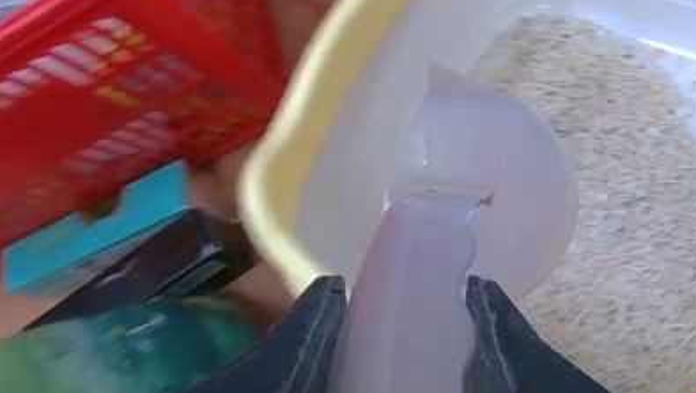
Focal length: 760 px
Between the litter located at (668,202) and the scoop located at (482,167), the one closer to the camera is the scoop.
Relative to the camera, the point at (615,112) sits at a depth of 47.1cm.
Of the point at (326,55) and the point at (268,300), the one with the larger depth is the point at (268,300).
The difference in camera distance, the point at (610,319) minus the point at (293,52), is -17.6cm.
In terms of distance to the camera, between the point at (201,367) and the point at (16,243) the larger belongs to the point at (16,243).
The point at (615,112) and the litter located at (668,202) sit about 6.8cm from each other.
